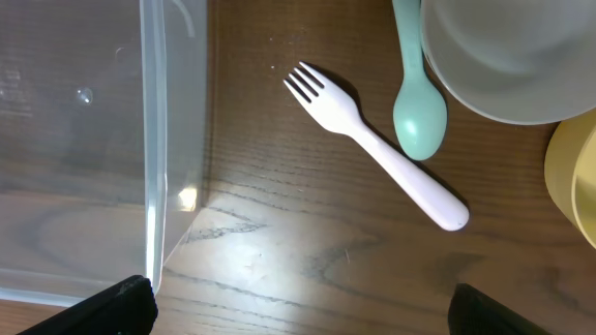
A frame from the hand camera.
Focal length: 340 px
**Of the two sideways gaps around the mint spoon at (419, 102), is the gap to the left border the larger one?**
yes

**With the camera's leftward direction counted as positive, is the sideways correction the gripper needs to line up with the mint spoon at (419, 102) positive or negative?**
negative

